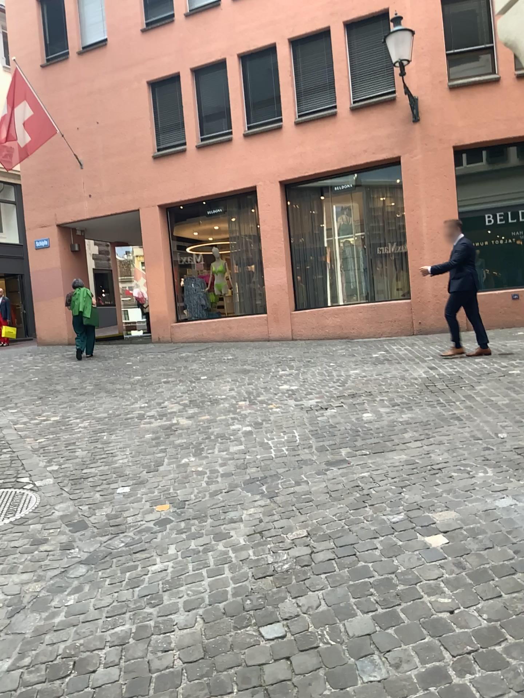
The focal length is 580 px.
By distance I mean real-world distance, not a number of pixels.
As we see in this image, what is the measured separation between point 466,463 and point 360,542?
118 cm

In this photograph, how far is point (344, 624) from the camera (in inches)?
83.6

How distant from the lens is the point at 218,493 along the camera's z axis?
3.65 metres

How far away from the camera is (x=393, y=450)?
406 cm

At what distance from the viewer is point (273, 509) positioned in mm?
3254

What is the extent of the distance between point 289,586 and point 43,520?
5.92 feet

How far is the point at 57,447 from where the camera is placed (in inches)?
196

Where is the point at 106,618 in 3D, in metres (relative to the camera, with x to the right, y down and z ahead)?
(-0.64, 1.15, 2.41)

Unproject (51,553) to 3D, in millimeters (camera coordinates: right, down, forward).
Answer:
(-1106, 1124, 3078)

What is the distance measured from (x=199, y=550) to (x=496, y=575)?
1.37 m

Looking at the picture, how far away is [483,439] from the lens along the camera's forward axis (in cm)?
402

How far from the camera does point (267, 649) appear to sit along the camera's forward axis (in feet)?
6.77

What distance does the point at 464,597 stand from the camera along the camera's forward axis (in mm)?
2168

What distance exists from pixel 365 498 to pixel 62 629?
5.38 ft

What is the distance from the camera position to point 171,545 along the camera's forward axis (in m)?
2.98

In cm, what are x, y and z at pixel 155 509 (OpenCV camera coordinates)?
(-63, 102, 350)
